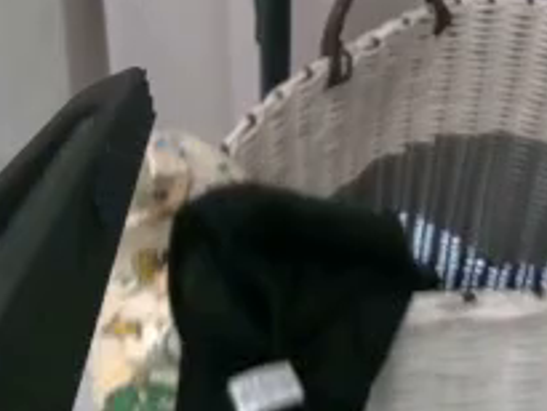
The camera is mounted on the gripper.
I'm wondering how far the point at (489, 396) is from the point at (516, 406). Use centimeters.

2.1

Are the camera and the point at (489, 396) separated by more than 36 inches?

Nope

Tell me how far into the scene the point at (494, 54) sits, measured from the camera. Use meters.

0.783

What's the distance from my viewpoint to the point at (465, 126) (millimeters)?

829

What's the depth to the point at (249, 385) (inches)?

16.9

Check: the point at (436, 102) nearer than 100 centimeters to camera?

Yep

